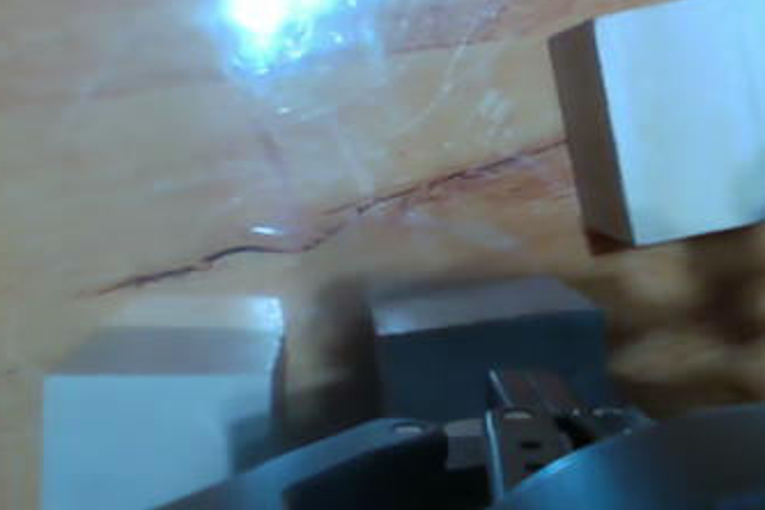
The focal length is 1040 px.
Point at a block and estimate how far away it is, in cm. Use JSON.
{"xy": [697, 79], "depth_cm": 26.7}
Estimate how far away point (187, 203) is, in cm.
32.2
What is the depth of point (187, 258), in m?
0.322
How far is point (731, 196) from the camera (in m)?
0.267
